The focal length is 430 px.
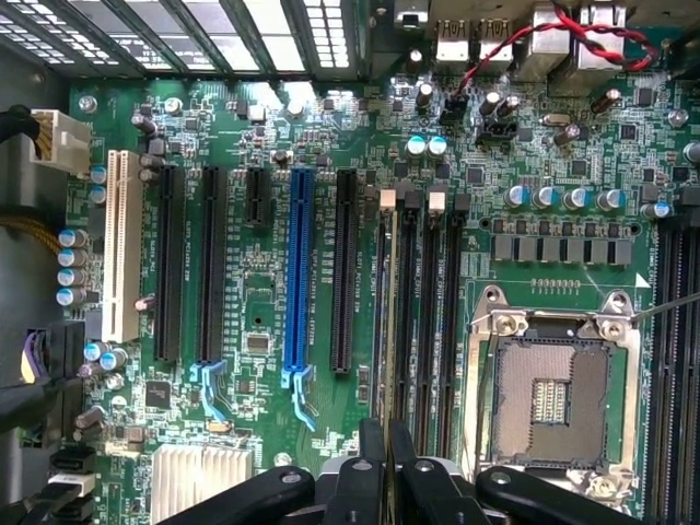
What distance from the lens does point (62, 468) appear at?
7.96 inches

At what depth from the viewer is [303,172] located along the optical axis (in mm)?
193

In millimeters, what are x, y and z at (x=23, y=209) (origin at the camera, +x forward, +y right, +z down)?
(187, -143, -26)

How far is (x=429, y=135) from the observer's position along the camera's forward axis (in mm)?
197

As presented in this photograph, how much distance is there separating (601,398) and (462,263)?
8.7 cm

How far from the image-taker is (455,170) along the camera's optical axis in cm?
19.7

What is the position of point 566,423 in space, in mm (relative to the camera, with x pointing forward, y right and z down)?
(195, 99, 71)

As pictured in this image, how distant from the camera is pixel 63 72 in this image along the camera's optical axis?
0.20 meters

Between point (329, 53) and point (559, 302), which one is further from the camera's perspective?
point (559, 302)

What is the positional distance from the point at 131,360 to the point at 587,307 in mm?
215

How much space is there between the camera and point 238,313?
203 millimetres

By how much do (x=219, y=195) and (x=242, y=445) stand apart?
0.389 ft

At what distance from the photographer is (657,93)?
19.1cm

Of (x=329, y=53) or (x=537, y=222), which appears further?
(x=537, y=222)

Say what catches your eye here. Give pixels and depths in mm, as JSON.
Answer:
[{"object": "CPU socket", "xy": [547, 395], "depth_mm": 195}]

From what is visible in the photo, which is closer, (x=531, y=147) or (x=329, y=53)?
(x=329, y=53)

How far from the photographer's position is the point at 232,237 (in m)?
0.20

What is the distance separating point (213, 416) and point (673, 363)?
0.20m
